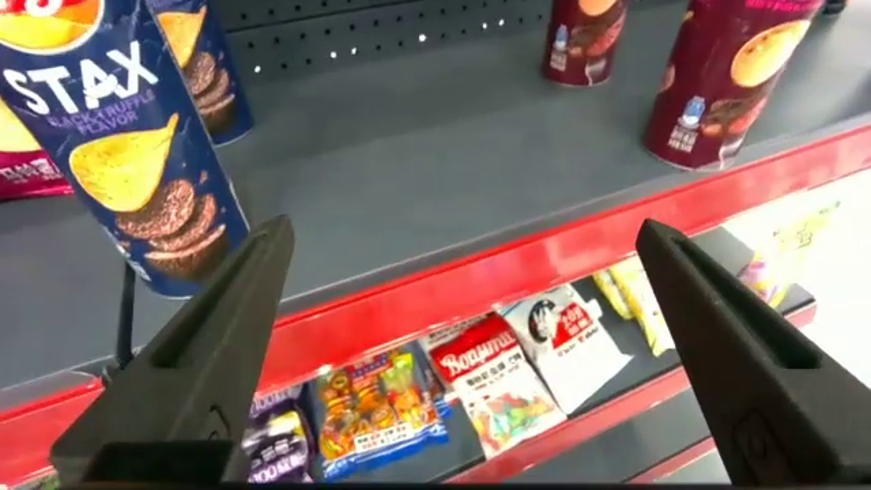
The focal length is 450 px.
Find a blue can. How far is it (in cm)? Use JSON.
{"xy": [91, 82], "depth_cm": 16.0}
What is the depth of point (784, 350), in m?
0.087
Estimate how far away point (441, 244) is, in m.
0.274
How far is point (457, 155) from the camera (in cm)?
34.4
